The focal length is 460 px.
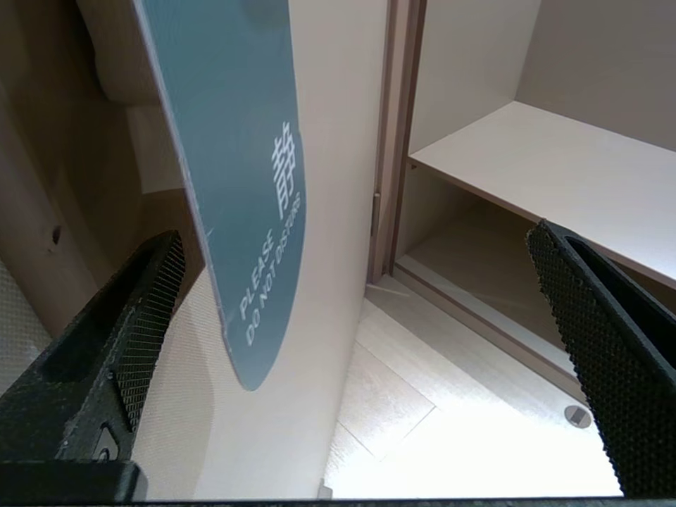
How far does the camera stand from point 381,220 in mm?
1182

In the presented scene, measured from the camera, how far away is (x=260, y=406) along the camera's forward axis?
1.720ft

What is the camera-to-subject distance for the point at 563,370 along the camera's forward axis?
1.10 m

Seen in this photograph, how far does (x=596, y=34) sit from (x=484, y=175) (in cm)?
44.3

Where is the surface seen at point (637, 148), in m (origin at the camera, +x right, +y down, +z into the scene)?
(0.717, -0.253, 1.138)

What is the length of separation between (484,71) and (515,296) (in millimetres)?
577

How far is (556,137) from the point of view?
1.16 meters

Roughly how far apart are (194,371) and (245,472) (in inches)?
8.38

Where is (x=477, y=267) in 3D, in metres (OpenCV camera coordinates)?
(0.387, 0.039, 1.314)

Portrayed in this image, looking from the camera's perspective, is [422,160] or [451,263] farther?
[451,263]

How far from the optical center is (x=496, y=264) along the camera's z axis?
132.7 centimetres

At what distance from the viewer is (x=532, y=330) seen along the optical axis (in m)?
1.17

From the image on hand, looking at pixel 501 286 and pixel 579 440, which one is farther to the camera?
pixel 501 286

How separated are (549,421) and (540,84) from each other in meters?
0.85

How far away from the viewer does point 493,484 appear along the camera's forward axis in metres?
0.96

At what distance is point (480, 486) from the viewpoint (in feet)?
3.12
